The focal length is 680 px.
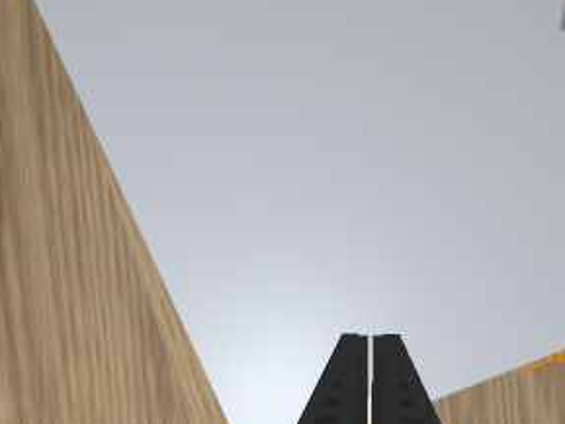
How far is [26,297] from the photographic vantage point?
0.407 m

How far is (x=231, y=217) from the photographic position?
0.966ft

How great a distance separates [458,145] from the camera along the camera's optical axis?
26.5cm

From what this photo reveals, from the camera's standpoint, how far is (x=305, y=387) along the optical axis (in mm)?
296

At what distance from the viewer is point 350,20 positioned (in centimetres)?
27.0

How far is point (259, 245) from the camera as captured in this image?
0.961 feet

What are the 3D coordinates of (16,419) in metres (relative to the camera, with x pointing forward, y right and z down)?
(0.419, -0.147, 0.116)

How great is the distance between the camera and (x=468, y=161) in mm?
265

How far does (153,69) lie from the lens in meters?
0.295

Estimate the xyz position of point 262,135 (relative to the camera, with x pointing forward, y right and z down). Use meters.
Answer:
(0.286, -0.007, -0.032)
